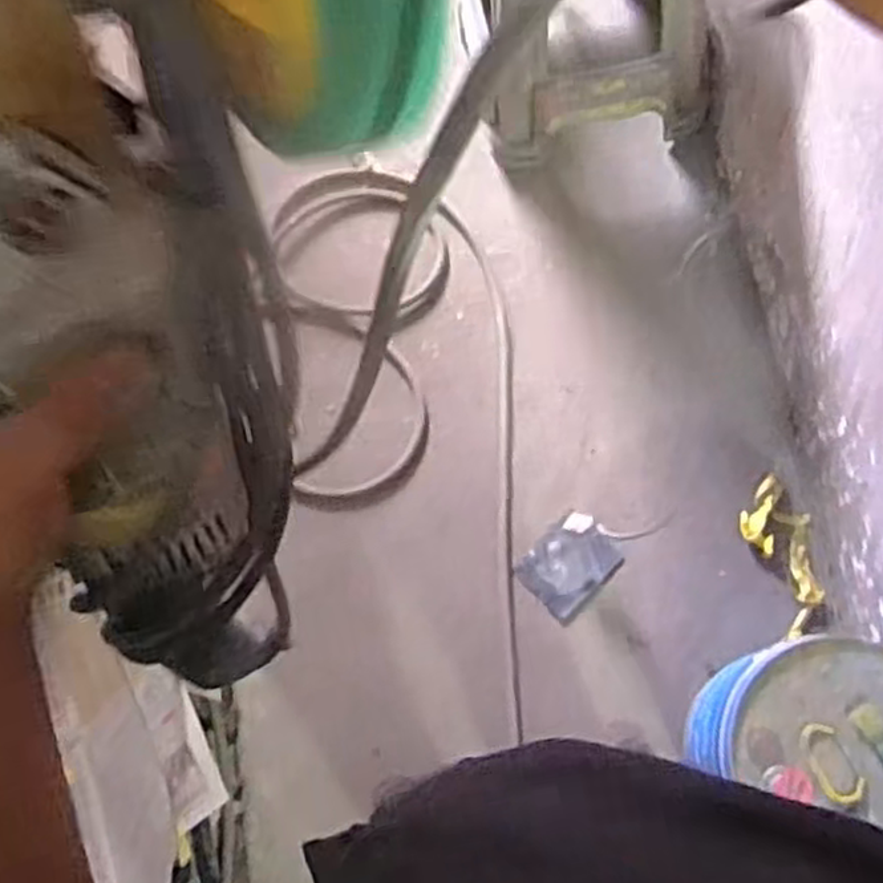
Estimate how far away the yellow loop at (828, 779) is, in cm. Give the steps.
Endpoints: (805, 724), (854, 807)
True size ≈ 10.9 cm
Apparent size = √((854 - 805)² + (807 - 724)²) = 96 px
Focal length ≈ 940 px
Depth = focal length · true size / apparent size = 940 · 10.9 / 96 = 106.7 cm
